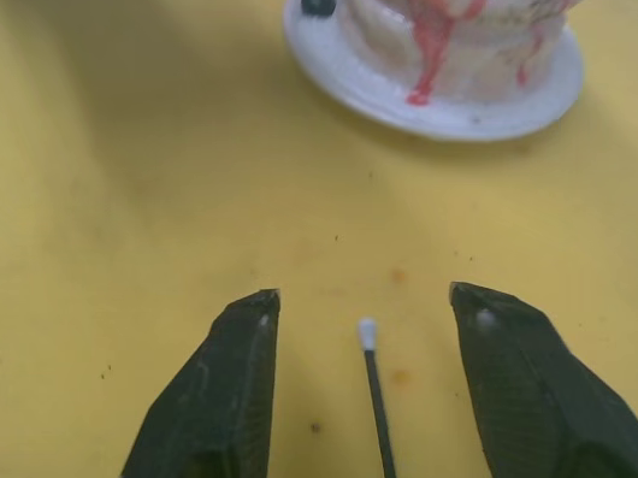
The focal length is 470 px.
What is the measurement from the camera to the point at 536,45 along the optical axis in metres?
0.150

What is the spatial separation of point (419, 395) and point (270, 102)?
11.6cm

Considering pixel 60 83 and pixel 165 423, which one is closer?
pixel 165 423

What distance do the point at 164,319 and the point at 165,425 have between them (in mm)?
68

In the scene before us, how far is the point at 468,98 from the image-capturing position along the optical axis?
158 millimetres

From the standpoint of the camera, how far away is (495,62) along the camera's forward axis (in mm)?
148

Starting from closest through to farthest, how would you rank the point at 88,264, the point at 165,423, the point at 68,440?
the point at 165,423, the point at 68,440, the point at 88,264

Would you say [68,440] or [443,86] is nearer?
[68,440]

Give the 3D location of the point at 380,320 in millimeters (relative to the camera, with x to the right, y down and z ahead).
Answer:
(17, 23, 131)

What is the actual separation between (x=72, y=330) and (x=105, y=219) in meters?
0.035

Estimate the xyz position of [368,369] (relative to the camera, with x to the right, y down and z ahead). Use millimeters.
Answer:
(13, 33, 120)

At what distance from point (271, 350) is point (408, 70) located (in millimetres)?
112

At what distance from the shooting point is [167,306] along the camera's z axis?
0.420 feet

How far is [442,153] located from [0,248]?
142 mm

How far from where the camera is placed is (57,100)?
165 millimetres

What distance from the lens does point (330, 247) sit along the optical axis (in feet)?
0.472

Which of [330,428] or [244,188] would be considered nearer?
[330,428]

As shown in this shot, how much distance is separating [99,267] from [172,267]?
0.020 meters

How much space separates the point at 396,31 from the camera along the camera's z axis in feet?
0.500

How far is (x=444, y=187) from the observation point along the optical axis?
0.164m

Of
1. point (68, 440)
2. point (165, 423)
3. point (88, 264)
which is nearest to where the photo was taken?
point (165, 423)

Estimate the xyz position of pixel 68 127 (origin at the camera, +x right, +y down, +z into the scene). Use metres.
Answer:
(-0.084, -0.037, 0.159)

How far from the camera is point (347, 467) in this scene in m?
0.110
